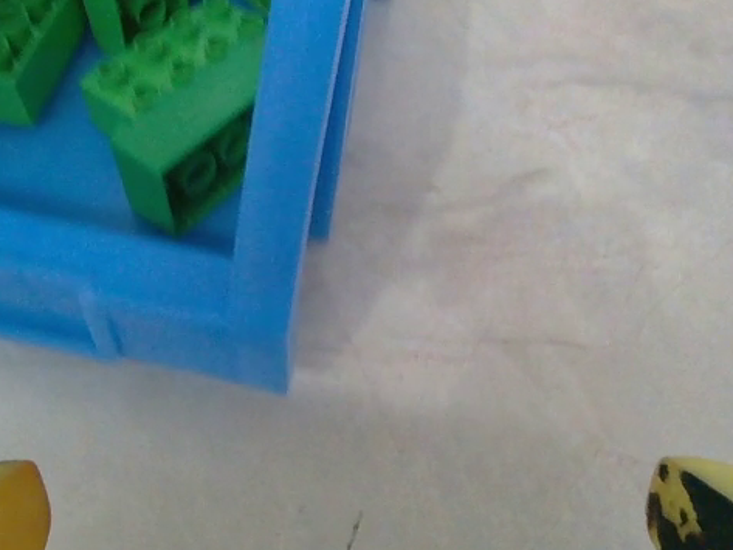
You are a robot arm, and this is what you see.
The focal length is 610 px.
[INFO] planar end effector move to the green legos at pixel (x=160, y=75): Left 6.0 centimetres / up 4.0 centimetres.
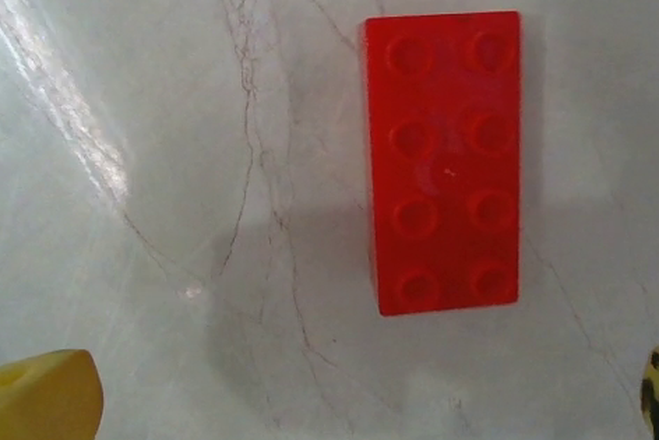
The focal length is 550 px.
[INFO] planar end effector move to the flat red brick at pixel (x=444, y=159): Right 1.5 centimetres / up 2.5 centimetres.
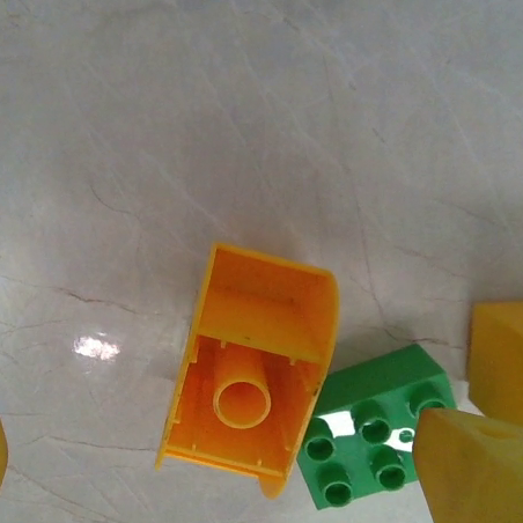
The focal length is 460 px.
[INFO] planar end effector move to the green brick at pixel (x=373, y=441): Right 4.7 centimetres / down 2.8 centimetres.
